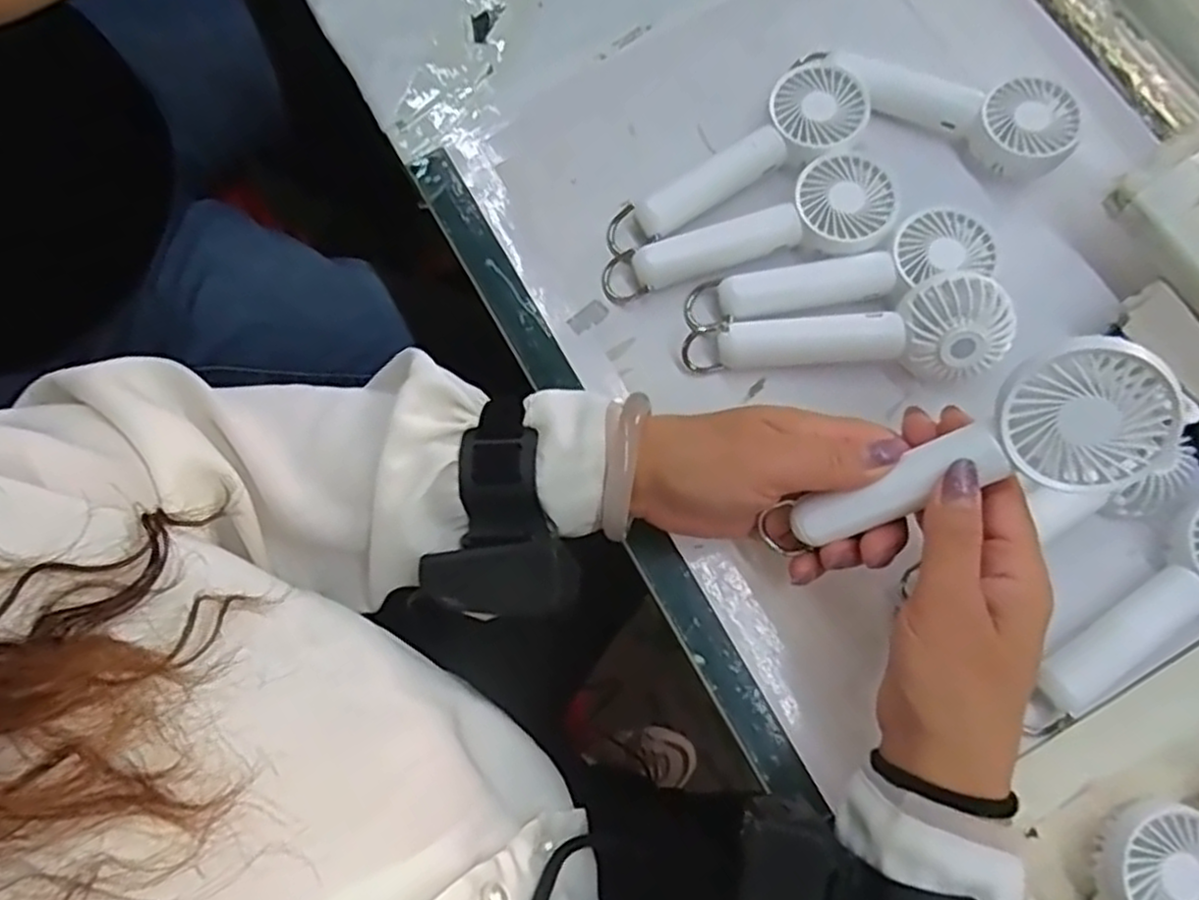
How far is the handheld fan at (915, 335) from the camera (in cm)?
40.5
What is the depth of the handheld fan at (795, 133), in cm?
43.6
